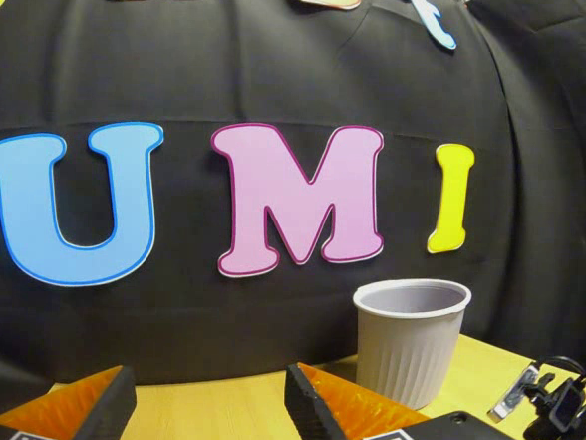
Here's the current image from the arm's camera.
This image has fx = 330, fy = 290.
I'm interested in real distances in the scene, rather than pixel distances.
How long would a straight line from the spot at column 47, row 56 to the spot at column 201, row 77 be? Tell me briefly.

Roughly 319 mm.

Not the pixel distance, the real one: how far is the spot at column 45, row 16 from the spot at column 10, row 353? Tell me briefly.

877 mm

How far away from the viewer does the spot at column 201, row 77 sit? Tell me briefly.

521 mm.

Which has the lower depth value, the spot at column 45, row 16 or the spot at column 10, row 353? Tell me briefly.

Looks like the spot at column 45, row 16.

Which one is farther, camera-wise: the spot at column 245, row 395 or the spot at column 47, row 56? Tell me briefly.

The spot at column 245, row 395 is farther.

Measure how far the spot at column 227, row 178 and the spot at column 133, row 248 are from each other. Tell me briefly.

I get 226 mm.

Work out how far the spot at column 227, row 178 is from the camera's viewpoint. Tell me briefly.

The spot at column 227, row 178 sits about 561 mm away.

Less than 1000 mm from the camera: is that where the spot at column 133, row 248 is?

Yes

